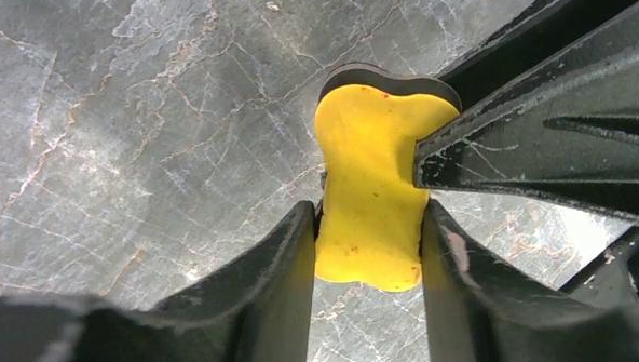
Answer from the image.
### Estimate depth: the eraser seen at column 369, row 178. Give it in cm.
I'd estimate 12.6 centimetres.

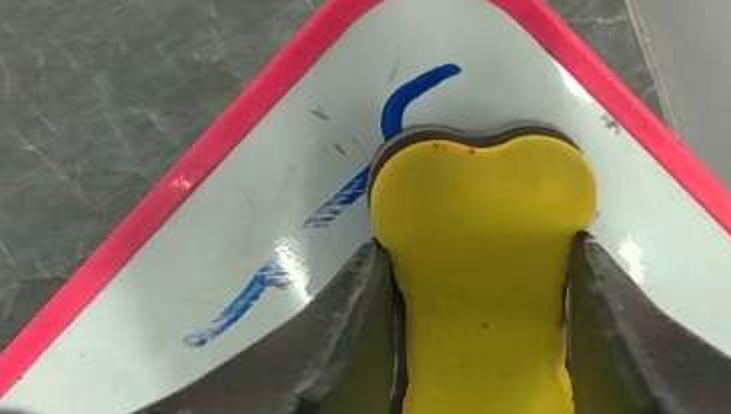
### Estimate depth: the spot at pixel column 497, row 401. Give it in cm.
I'd estimate 14.5 centimetres.

